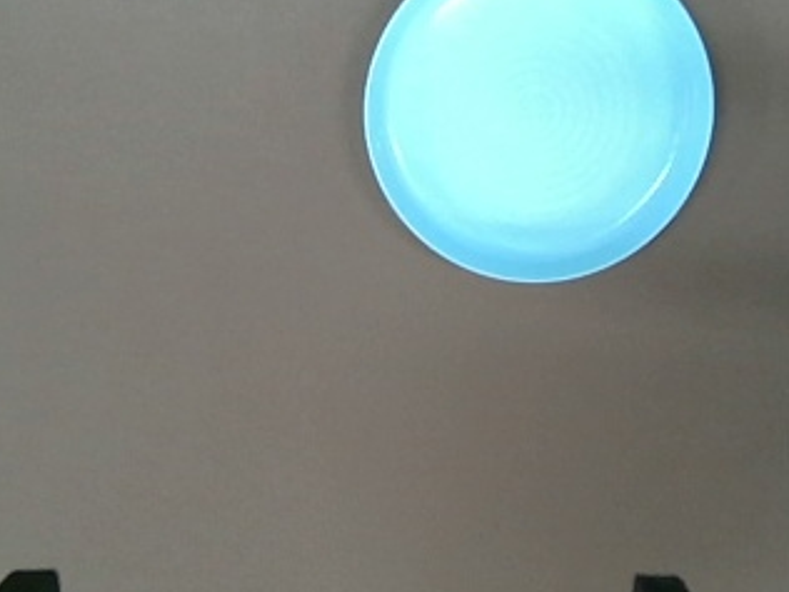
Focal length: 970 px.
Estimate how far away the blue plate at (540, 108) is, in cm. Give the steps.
Physical size: about 18.8 cm
Edges: (363, 109), (715, 109)
Apparent size = 715 - 363 = 352 px
Distance from the camera = focal length * physical size / apparent size = 970 * 18.8 / 352 = 51.8 cm
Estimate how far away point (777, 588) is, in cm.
59.9
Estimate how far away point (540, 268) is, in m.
0.55
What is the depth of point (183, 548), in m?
0.63
